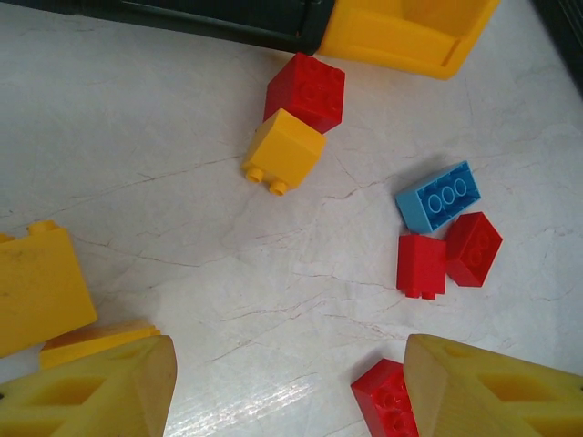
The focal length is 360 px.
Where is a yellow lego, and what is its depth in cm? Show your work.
Pixel: (284, 150)
Opposite edges: (263, 182), (302, 122)
Span in pixels = sqrt((302 - 263)^2 + (182 - 122)^2) = 72 px
True span: about 4.1 cm
Depth = focal length * true span / span in pixels = 360 * 4.1 / 72 = 20.5 cm
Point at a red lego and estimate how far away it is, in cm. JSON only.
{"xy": [387, 405], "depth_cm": 20.8}
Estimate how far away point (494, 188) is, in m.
0.318
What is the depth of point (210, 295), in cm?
18.9
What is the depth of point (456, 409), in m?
0.066
